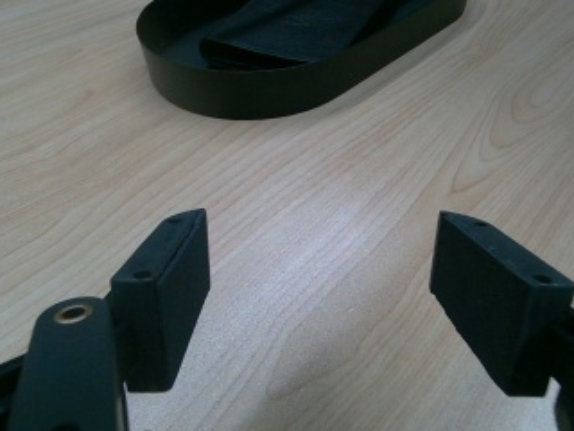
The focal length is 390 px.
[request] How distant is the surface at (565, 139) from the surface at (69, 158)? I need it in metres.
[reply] 0.275 m
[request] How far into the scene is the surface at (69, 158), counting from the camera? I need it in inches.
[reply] 8.4 in
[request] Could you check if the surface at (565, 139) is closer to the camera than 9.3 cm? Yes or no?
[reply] no
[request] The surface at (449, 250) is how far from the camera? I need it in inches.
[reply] 3.7 in
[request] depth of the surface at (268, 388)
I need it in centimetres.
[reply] 13.2 cm
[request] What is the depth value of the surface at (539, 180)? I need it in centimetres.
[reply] 19.5 cm
